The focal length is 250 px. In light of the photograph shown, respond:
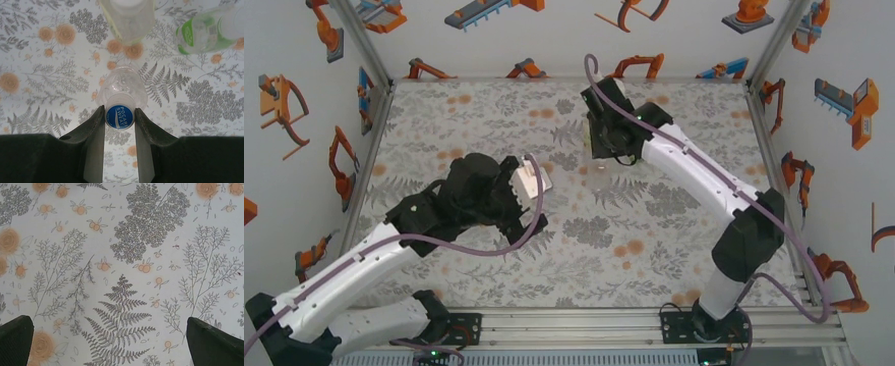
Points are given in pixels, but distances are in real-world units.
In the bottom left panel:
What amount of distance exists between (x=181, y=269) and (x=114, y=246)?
10.0cm

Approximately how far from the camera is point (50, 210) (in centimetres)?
38.9

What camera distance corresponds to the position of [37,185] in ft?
1.300

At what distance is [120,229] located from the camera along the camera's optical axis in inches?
14.64

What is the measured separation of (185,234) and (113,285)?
12.4 centimetres

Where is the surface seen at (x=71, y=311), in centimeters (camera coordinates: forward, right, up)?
(36.5, -7.5, -5.5)

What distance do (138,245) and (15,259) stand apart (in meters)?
0.194

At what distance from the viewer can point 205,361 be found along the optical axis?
0.410 feet

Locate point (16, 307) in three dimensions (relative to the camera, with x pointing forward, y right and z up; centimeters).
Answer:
(37.6, -16.4, -5.2)

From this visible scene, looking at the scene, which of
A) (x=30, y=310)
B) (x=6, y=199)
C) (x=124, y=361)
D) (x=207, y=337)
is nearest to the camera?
(x=207, y=337)

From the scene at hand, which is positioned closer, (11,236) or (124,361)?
(124,361)

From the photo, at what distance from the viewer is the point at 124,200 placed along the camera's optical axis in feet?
1.235

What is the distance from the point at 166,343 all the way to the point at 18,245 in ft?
0.882

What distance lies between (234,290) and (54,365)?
0.902ft

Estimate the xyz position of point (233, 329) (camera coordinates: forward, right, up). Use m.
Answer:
(0.337, 0.148, -0.073)

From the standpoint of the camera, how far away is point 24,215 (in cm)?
39.3

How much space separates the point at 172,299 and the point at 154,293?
0.088ft

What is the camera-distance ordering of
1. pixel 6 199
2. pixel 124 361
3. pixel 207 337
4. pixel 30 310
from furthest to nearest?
pixel 6 199
pixel 30 310
pixel 124 361
pixel 207 337

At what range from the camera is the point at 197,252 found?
355 millimetres

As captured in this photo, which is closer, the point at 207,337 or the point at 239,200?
the point at 207,337

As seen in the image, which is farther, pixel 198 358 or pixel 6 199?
pixel 6 199

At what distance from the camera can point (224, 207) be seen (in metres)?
0.358

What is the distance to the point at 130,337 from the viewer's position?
1.152ft
